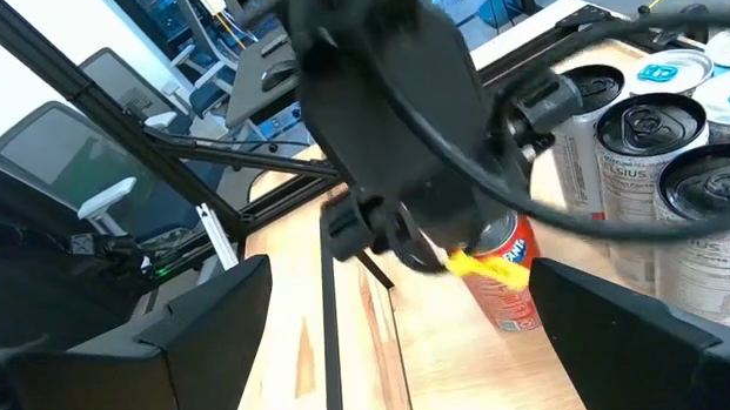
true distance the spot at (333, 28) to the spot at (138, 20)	3640 millimeters
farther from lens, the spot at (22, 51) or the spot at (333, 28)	the spot at (22, 51)
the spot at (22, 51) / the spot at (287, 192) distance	420 millimeters
